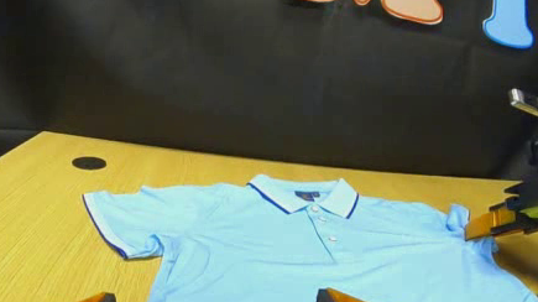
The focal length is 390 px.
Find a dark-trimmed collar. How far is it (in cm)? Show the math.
Location: (337, 194)
Edge pixels: (258, 190), (357, 199)
Span in the image = √((357 - 258)² + (199 - 190)²) = 99 px
True span ≈ 14.7 cm
Depth = focal length × true span / span in the image = 390 × 14.7 / 99 = 57.9 cm
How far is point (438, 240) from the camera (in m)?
0.441
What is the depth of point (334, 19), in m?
0.652
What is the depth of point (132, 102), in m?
0.680
